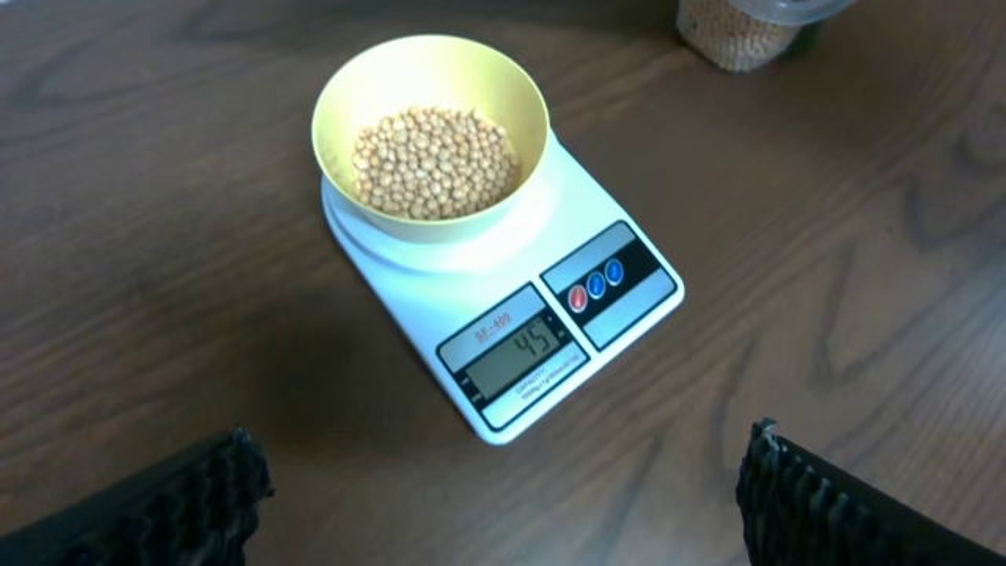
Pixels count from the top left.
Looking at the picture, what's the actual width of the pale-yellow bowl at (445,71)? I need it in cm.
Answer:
Approximately 11.6 centimetres
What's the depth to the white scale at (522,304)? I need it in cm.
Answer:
Approximately 28.6 centimetres
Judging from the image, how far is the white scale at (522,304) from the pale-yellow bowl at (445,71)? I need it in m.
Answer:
Approximately 0.140 metres
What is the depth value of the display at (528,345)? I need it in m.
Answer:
Approximately 0.279 metres
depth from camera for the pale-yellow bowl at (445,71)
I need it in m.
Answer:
Approximately 0.292 metres
